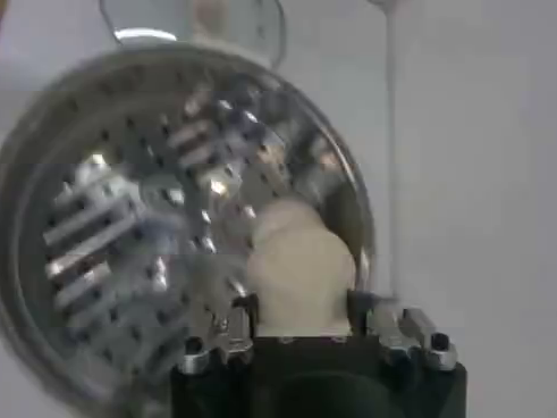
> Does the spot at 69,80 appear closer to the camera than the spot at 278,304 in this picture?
no
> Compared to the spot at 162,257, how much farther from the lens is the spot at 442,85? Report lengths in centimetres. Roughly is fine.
approx. 27cm
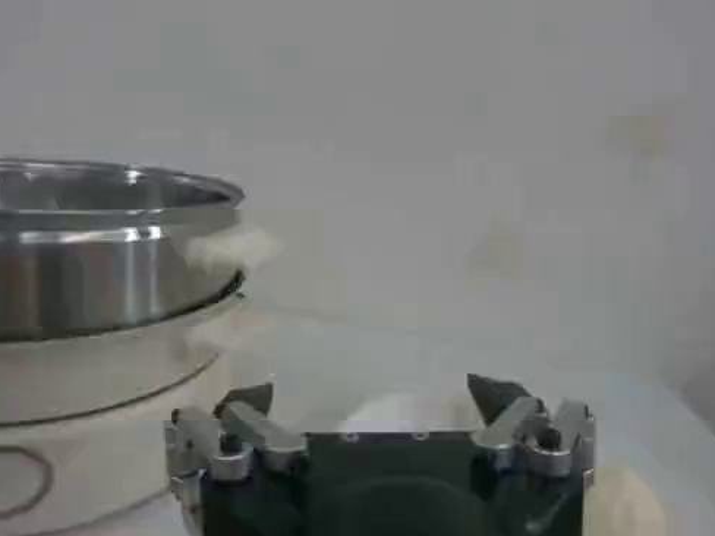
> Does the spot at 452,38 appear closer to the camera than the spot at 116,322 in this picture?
no
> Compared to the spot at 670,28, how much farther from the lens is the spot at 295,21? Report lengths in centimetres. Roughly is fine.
approx. 9cm
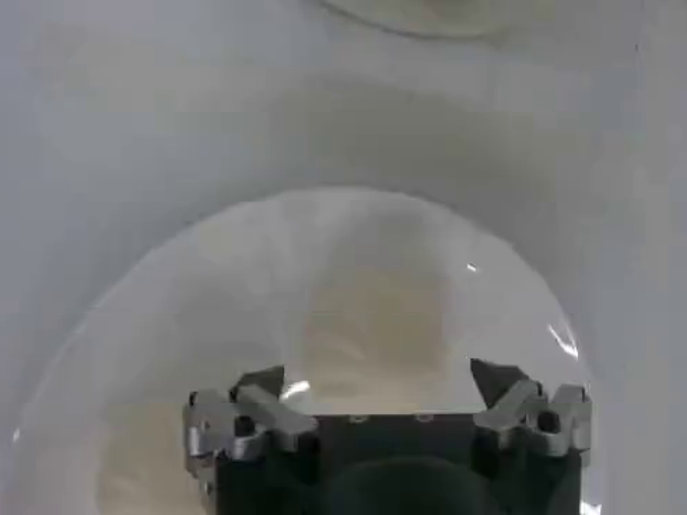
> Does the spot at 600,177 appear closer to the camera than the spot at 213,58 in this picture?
no
